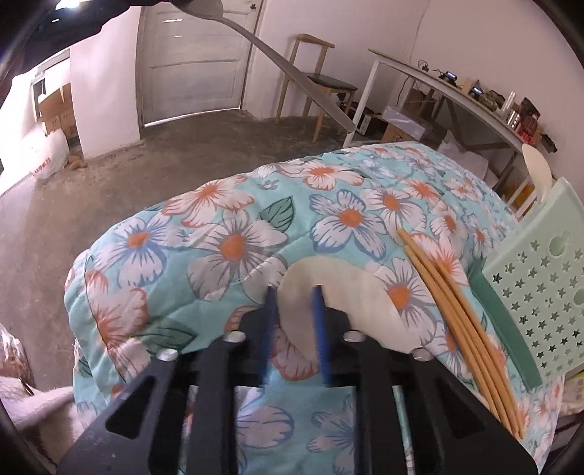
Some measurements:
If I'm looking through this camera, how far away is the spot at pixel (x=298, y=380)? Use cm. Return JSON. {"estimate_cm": 9.4}
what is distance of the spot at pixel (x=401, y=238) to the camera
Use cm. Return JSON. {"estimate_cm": 16.9}
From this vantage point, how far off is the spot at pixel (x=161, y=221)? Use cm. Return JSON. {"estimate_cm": 13.7}
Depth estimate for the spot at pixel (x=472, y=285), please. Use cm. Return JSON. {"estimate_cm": 16.0}
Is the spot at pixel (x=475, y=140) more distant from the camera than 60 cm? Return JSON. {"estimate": true}
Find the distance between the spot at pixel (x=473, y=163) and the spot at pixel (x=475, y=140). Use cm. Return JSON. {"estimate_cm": 58.0}
